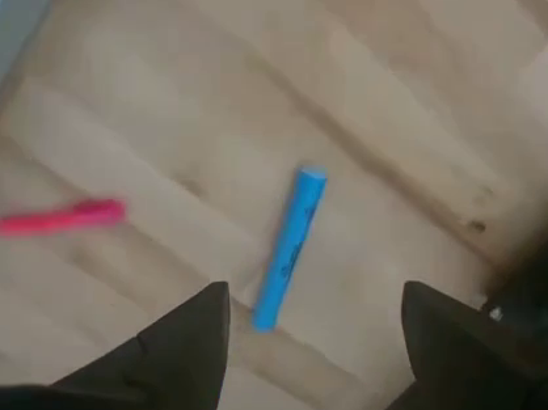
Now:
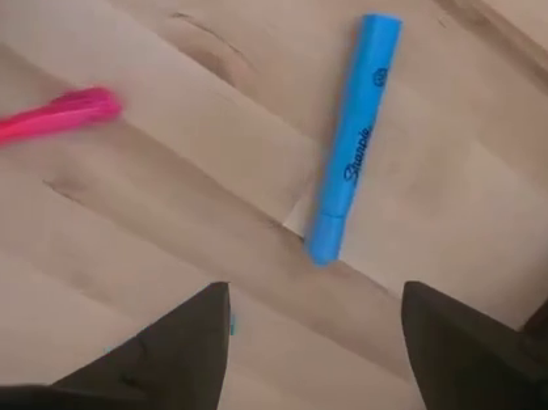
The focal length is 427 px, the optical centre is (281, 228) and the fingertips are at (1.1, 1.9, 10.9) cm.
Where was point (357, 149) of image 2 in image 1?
[291, 257]
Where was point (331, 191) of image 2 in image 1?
[271, 282]
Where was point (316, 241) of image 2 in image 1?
[260, 313]
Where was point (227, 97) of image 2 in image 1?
[203, 211]
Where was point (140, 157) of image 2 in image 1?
[137, 246]
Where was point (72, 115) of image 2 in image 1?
[90, 216]
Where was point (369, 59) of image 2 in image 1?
[301, 201]
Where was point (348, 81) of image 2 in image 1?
[286, 214]
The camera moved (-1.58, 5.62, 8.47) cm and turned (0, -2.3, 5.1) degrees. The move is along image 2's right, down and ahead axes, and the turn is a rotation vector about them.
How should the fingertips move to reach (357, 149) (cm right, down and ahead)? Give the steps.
Same point in image 1: (291, 257)
Lens distortion: small
With the camera's turn undone = (291, 257) rotated by (0, 2.3, -5.1) degrees = (311, 255)
Disparity in y = 255 - 149 = 106 px
Pixels from centre = 255 - 228 = 27 px
Depth = (focal length * move down - pixels from centre * move ahead) / disparity = (427 * 5.62 - 27 * 8.47) / 106 = (2399.74 - 228.69) / 106 = 2171.05 / 106 = 20.5 cm
Right of the camera = (x - centre x) * depth / focal length = (357 - 281) * 20.5 / 427 = 3.6 cm
Down from the camera = (y - centre y) * depth / focal length = (149 - 228) * 20.5 / 427 = -3.8 cm
From the fingertips = (right, down, depth) - fingertips = (3.6, -3.8, 20.5) - (1.1, 1.9, 10.9) = (2.5, -5.7, 9.6) cm
Would the fingertips close on that exact spot? no
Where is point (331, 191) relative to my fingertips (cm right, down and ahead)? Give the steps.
Same point in image 1: (271, 282)
Lens distortion: small
With the camera's turn undone = (271, 282) rotated by (0, 2.3, -5.1) degrees = (293, 282)
Disparity in y = 282 - 191 = 91 px
Pixels from centre = 282 - 228 = 54 px
Depth = (focal length * move down - pixels from centre * move ahead) / disparity = (427 * 5.62 - 54 * 8.47) / 91 = (2399.74 - 457.38) / 91 = 1942.36 / 91 = 21.3 cm
Right of the camera = (x - centre x) * depth / focal length = (331 - 281) * 21.3 / 427 = 2.5 cm
Down from the camera = (y - centre y) * depth / focal length = (191 - 228) * 21.3 / 427 = -1.8 cm
From the fingertips = (right, down, depth) - fingertips = (2.5, -1.8, 21.3) - (1.1, 1.9, 10.9) = (1.4, -3.7, 10.4) cm
Would the fingertips close on that exact spot? no
